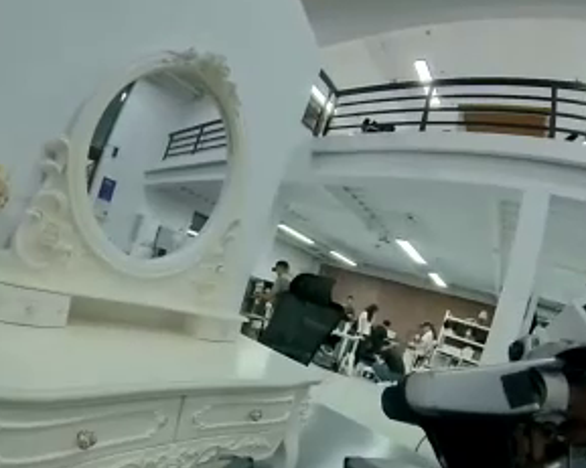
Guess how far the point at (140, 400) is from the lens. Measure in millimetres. 446 millimetres
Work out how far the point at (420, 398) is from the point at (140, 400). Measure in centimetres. 49.6 centimetres
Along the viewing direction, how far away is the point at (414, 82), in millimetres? 3389 millimetres
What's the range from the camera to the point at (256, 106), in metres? 1.080 metres
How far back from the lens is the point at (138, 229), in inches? 32.9 inches
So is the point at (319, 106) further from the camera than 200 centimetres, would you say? yep
